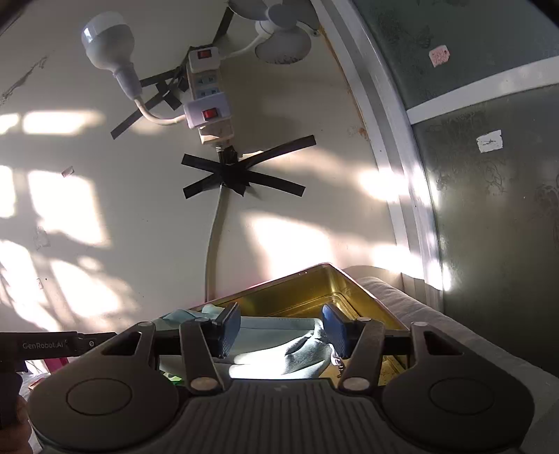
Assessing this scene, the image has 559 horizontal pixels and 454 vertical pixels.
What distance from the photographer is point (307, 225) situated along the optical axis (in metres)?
0.42

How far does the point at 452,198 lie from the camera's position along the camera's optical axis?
287 mm

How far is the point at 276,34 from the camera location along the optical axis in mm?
228

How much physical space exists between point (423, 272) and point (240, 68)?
465mm

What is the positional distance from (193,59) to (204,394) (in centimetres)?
39.6

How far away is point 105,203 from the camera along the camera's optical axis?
1.175 ft

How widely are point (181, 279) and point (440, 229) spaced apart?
0.42 m

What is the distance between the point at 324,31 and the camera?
14.05 inches

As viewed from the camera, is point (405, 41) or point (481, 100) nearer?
point (481, 100)

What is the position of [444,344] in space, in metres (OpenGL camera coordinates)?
(0.054, -0.033, -0.069)

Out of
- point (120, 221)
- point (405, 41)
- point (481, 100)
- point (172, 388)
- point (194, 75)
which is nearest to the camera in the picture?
point (172, 388)

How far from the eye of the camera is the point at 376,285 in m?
0.39

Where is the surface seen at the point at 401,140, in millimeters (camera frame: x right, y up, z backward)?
(175, 153, -331)

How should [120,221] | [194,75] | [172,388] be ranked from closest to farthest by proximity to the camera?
[172,388] < [194,75] < [120,221]

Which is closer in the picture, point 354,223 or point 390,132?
point 390,132

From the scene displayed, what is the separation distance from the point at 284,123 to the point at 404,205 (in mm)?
239

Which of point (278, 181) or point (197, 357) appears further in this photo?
point (278, 181)

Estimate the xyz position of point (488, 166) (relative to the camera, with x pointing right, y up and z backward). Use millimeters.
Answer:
(224, 85, -205)

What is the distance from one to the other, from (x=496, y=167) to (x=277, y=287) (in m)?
0.34

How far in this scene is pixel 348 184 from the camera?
1.383ft

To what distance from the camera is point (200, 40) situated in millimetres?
334

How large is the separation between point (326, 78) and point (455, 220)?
319mm

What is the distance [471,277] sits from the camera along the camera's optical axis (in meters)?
0.29
